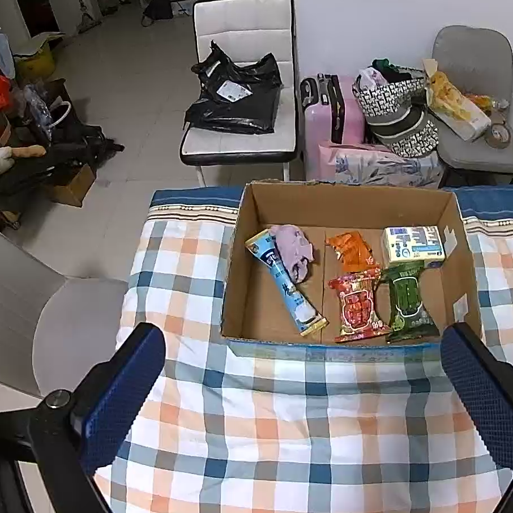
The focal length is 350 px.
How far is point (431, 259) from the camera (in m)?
0.531
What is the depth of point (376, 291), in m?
0.546
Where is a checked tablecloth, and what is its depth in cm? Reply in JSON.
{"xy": [299, 440], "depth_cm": 40.8}
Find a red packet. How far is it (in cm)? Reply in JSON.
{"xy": [357, 307], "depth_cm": 50.3}
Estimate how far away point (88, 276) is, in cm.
139.6
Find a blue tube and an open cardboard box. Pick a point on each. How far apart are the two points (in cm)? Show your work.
Blue tube: pixel (285, 285), depth ≈ 51.3 cm
Open cardboard box: pixel (466, 270), depth ≈ 46.8 cm
Offset across the image ≈ 26.7 cm
Depth offset = 51.3 − 46.8 = 4.5 cm
Straight-line distance = √(offset across the image² + depth offset²) = √(26.7² + 4.5²) = 27.1 cm
